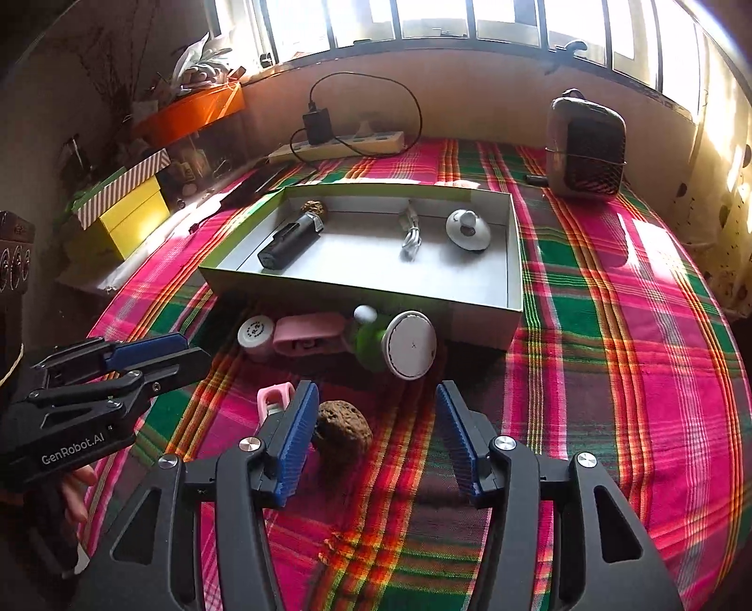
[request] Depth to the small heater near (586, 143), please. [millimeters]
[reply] 223
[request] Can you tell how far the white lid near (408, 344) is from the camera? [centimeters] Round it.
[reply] 14
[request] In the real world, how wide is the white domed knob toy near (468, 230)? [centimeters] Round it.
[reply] 4
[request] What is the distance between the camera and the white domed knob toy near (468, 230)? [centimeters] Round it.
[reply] 22
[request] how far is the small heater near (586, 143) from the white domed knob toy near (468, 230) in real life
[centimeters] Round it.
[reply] 21
